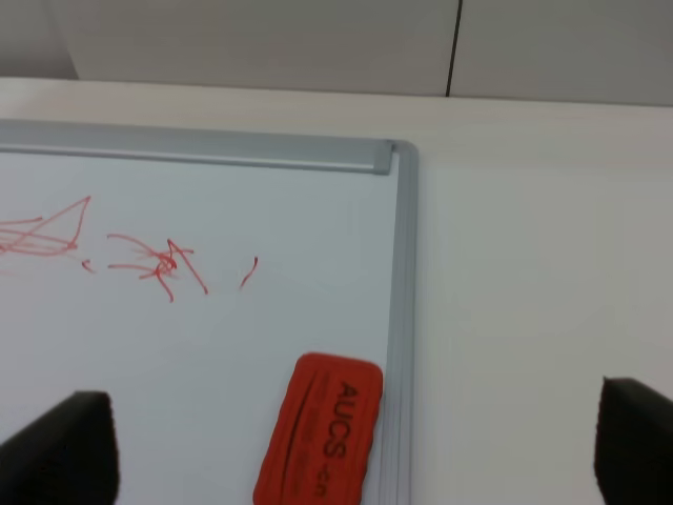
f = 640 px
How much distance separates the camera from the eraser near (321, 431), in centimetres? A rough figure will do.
The eraser near (321, 431) sits about 38 centimetres away.
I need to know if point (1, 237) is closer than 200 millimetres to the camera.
Nope
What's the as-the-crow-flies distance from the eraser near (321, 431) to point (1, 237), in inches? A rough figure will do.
They're about 12 inches apart.
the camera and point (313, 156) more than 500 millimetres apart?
Yep
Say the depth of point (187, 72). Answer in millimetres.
It's roughly 701 millimetres from the lens.
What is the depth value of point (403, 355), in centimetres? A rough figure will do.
Around 44 centimetres.
